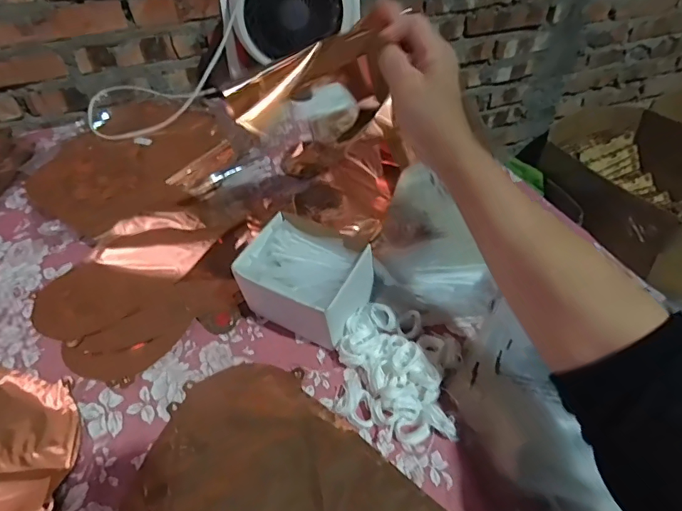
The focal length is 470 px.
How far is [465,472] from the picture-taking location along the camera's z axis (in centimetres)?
39.1

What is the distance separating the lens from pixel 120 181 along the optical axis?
673 millimetres

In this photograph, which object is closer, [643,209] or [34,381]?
[34,381]

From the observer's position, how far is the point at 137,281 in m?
0.55

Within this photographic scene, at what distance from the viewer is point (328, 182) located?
676 millimetres

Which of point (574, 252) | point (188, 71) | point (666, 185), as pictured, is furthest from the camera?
point (666, 185)

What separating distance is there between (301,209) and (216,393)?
0.28 metres

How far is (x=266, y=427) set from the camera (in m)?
0.42

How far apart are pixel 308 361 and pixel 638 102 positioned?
56.87 inches

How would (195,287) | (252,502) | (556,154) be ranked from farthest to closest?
(556,154) → (195,287) → (252,502)

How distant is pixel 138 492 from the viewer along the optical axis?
38.7 centimetres

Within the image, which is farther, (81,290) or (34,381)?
(81,290)

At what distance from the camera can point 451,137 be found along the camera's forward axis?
37.7 centimetres

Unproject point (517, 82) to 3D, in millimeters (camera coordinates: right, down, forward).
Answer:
(480, -471, 1273)

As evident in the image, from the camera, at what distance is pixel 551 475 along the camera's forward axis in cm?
38.7

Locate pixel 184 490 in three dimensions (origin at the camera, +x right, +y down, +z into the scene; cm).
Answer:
(-13.0, 19.5, 38.6)

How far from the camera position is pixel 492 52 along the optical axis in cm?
118.4

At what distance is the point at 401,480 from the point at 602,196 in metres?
0.93

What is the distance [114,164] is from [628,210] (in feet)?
3.31

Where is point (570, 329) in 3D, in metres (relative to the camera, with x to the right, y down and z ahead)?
(0.153, 0.050, 0.312)

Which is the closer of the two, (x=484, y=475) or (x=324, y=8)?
(x=484, y=475)

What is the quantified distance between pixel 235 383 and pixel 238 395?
1.4cm

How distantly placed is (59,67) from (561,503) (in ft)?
3.33
